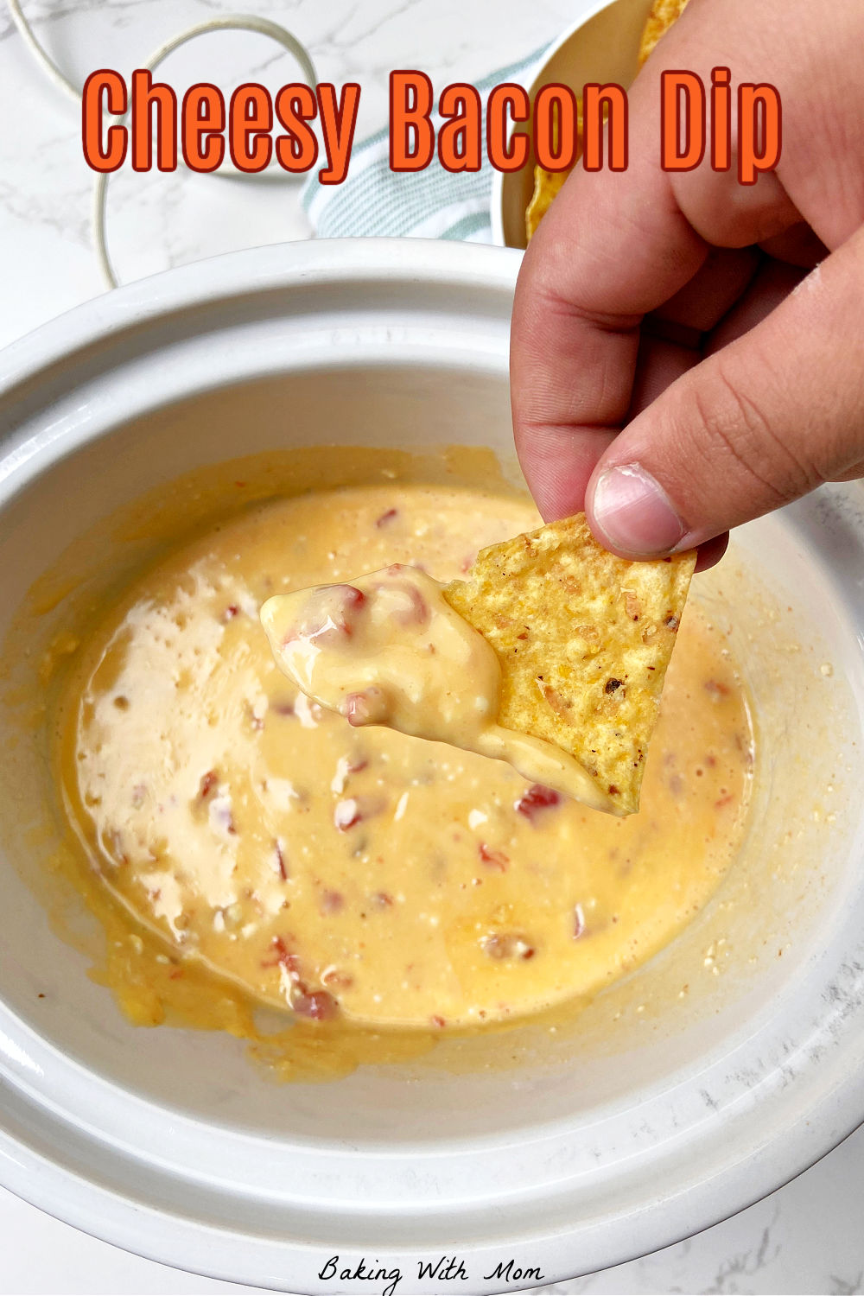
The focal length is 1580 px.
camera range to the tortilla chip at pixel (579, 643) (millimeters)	266
